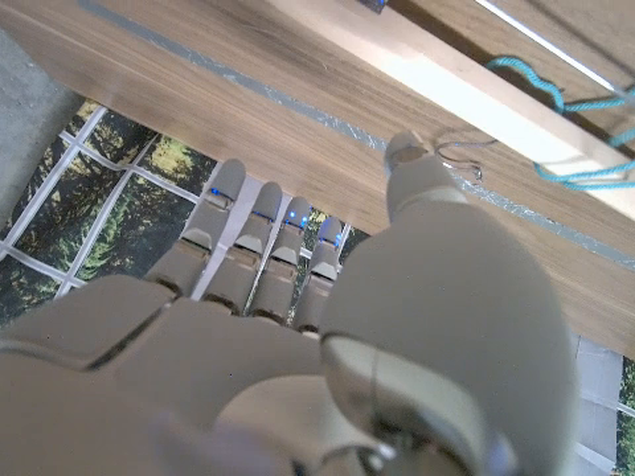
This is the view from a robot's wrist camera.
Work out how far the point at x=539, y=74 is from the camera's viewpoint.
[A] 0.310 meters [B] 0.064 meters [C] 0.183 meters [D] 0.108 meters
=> [C] 0.183 meters
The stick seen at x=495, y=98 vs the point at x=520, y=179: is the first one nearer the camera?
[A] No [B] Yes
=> [B] Yes
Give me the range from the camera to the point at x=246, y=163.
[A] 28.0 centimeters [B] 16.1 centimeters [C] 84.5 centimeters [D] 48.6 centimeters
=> [D] 48.6 centimeters
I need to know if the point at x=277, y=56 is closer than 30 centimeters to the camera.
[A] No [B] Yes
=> [B] Yes
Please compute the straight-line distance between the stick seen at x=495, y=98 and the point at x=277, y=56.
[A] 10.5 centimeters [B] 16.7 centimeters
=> [B] 16.7 centimeters
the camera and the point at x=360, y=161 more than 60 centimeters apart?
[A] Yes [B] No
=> [B] No
